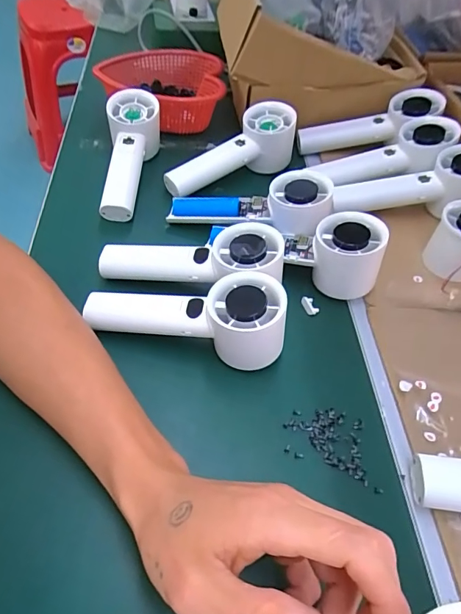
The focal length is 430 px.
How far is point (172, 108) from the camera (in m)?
0.525
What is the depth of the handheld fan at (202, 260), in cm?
38.0
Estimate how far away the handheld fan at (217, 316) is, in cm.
34.1
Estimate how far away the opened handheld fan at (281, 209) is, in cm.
42.4
